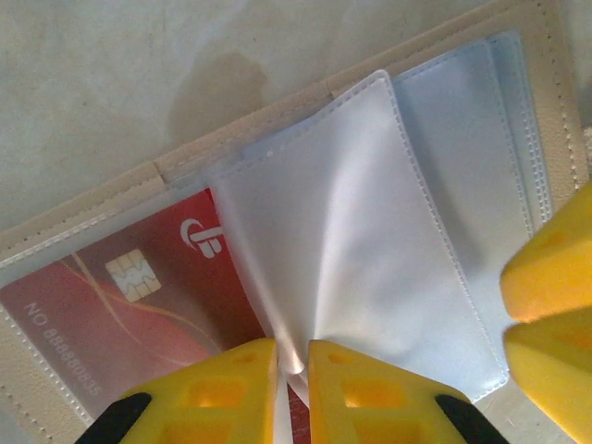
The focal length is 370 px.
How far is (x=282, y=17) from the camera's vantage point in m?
0.081

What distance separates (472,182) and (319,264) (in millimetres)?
48

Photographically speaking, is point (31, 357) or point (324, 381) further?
point (31, 357)

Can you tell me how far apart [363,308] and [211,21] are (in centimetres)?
7.8

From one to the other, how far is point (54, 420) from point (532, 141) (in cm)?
14.9

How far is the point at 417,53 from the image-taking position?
3.48 inches

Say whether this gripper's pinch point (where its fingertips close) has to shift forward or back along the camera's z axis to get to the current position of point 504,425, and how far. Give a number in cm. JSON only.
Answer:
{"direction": "forward", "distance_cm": 3.3}

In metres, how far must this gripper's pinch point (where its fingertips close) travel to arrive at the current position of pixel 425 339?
0.040

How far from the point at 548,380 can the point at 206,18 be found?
3.79 inches

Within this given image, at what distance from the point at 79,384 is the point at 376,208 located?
0.089 m

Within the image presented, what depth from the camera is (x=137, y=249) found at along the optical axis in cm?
8.6

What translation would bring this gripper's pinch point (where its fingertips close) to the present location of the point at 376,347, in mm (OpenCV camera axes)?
(23, -1, 6)

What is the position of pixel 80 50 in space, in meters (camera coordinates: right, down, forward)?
(-0.044, -0.037, 0.075)

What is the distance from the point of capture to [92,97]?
3.07 inches

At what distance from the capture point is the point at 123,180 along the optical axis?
0.083 m

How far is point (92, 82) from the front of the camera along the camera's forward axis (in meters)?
0.077

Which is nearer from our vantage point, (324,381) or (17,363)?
(324,381)

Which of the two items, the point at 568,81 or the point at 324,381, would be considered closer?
the point at 324,381

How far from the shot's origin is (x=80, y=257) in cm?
8.6

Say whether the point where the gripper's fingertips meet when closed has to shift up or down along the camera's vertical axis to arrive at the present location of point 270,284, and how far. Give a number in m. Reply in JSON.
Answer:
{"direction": "up", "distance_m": 0.020}

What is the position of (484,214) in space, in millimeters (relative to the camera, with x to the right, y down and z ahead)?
(55, -3, 102)

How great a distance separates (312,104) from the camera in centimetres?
8.7

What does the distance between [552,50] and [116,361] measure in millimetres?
139

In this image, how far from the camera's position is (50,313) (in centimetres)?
8.8

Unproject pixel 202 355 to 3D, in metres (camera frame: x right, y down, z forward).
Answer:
(-0.022, 0.033, 0.093)
